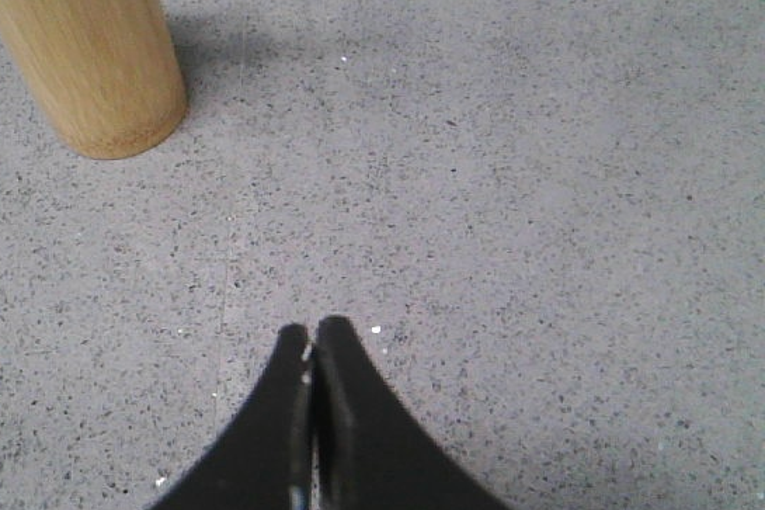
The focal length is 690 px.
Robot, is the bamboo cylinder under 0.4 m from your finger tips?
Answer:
yes
